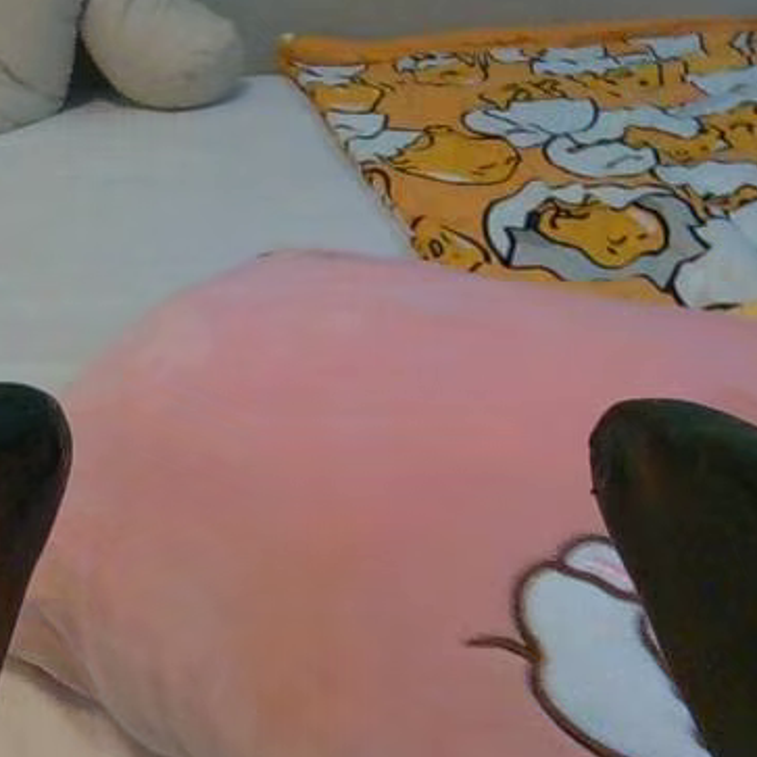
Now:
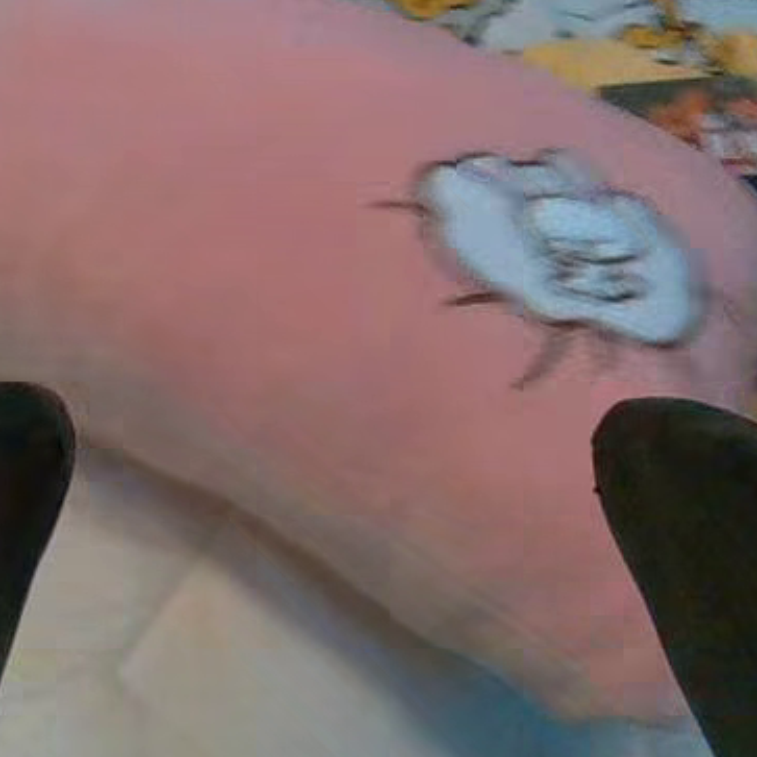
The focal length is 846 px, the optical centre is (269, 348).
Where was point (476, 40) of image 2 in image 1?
[676, 291]
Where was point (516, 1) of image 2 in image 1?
[711, 244]
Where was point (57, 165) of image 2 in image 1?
[288, 532]
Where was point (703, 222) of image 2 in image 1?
out of view
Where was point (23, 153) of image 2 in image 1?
[255, 515]
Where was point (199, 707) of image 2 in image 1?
out of view
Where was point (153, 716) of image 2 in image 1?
out of view
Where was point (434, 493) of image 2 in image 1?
out of view
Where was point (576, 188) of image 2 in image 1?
out of view
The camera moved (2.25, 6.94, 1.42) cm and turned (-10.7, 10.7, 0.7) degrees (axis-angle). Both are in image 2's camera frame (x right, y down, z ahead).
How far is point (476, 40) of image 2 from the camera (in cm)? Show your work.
Same point in image 1: (676, 291)
Lens distortion: small
Without the rotation = (676, 291) rotated by (10.7, -10.7, -0.7) degrees = (503, 134)
Parallax in y = 134 - 40 = 94 px
Pixels from centre = 134 - 348 = -214 px
Depth = (focal length · move down - pixels from centre · move ahead) / parallax = (846 · 6.94 - (-214) · 1.42) / 94 = (5871.24 - (-303.88)) / 94 = 6175.12 / 94 = 65.7 cm
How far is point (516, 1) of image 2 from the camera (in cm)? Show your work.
Same point in image 1: (711, 244)
Lens distortion: small
Without the rotation = (711, 244) rotated by (10.7, -10.7, -0.7) degrees = (536, 88)
Parallax in y = 88 - 1 = 87 px
Pixels from centre = 88 - 348 = -260 px
Depth = (focal length · move down - pixels from centre · move ahead) / parallax = (846 · 6.94 - (-260) · 1.42) / 87 = (5871.24 - (-369.2)) / 87 = 6240.44 / 87 = 71.7 cm
